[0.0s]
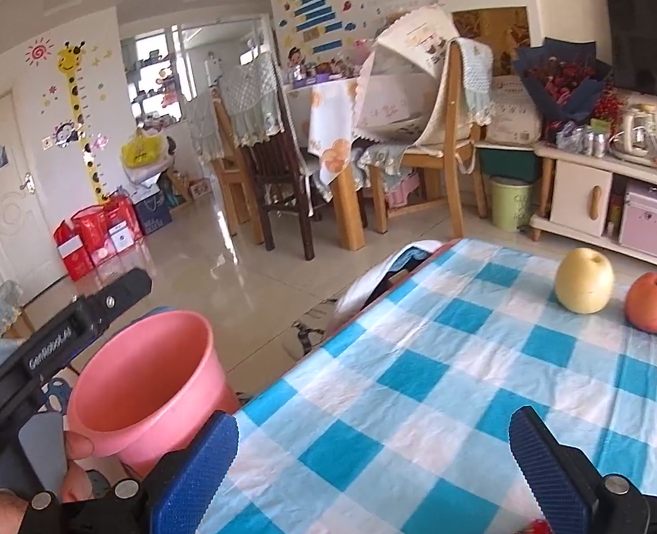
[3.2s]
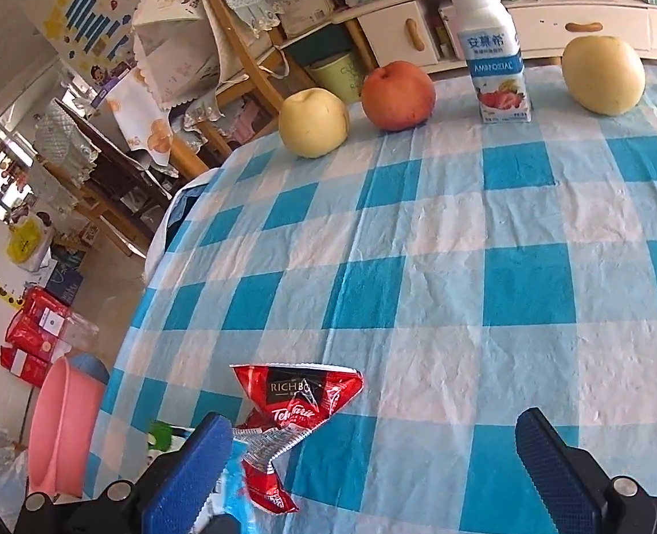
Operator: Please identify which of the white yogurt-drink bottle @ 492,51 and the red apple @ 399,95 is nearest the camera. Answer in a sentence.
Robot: Of the white yogurt-drink bottle @ 492,51 and the red apple @ 399,95, the camera is closer to the white yogurt-drink bottle.
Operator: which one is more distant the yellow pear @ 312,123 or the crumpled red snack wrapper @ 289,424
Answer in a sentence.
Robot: Measured from the camera, the farther of the yellow pear @ 312,123 and the crumpled red snack wrapper @ 289,424 is the yellow pear.
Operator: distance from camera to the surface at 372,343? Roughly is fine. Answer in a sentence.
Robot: From the look of it, the surface at 372,343 is 217 millimetres from the camera.
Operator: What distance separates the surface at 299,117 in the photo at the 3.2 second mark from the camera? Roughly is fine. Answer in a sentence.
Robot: The camera is separated from the surface at 299,117 in the photo at the 3.2 second mark by 353 millimetres.
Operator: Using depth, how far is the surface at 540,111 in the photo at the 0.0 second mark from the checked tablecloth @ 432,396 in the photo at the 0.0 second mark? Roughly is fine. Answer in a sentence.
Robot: A string stretched from the surface at 540,111 in the photo at the 0.0 second mark to the checked tablecloth @ 432,396 in the photo at the 0.0 second mark would measure 1463 millimetres.
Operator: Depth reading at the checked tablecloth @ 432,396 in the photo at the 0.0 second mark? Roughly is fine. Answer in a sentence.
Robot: The depth of the checked tablecloth @ 432,396 in the photo at the 0.0 second mark is 308 millimetres.
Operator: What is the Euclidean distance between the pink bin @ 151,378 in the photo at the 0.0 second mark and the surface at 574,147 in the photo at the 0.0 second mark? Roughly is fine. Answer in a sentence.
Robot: The distance of the pink bin @ 151,378 in the photo at the 0.0 second mark from the surface at 574,147 in the photo at the 0.0 second mark is about 1512 millimetres.
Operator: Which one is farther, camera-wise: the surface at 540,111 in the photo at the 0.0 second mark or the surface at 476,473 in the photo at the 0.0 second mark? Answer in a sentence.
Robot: Of the surface at 540,111 in the photo at the 0.0 second mark and the surface at 476,473 in the photo at the 0.0 second mark, the one with the larger depth is the surface at 540,111 in the photo at the 0.0 second mark.
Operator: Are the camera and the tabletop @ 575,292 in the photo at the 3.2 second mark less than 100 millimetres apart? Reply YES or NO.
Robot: NO.
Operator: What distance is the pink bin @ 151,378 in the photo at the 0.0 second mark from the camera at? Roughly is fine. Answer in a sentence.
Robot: The range from the camera to the pink bin @ 151,378 in the photo at the 0.0 second mark is 469 millimetres.
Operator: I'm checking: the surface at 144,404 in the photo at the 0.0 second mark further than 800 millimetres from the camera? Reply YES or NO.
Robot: NO.
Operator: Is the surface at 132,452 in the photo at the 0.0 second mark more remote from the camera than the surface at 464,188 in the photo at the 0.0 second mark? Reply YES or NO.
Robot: NO.
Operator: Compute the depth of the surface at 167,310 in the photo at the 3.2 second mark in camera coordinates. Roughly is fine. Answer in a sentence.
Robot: The surface at 167,310 in the photo at the 3.2 second mark has a depth from the camera of 385 millimetres.
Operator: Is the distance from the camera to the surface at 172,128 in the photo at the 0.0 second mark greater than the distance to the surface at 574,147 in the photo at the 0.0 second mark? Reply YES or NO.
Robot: YES.
